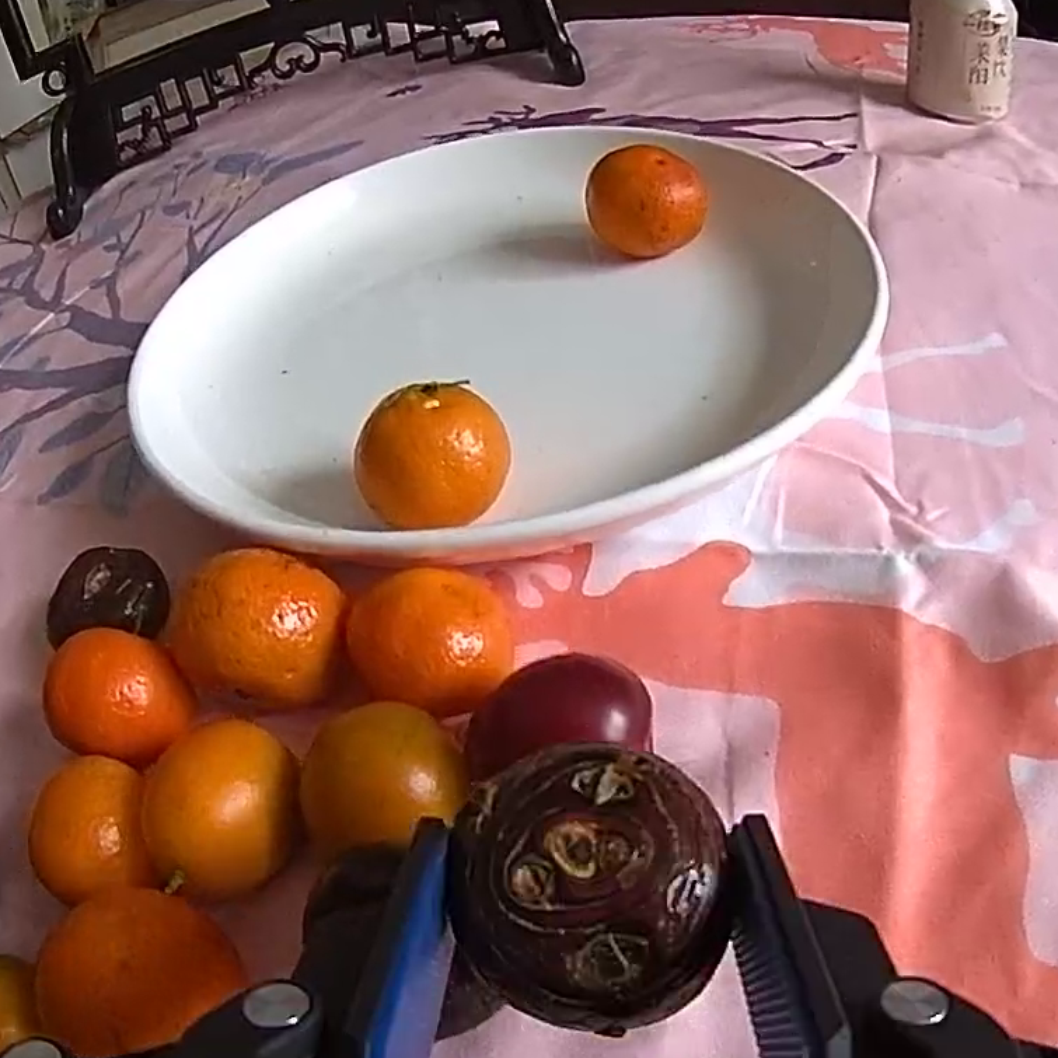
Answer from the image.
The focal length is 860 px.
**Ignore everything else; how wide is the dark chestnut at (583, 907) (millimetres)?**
Just about 34 mm.

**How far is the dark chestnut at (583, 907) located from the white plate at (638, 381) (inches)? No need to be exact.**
8 in or so.

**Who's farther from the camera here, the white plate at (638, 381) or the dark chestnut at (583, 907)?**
It's the white plate.

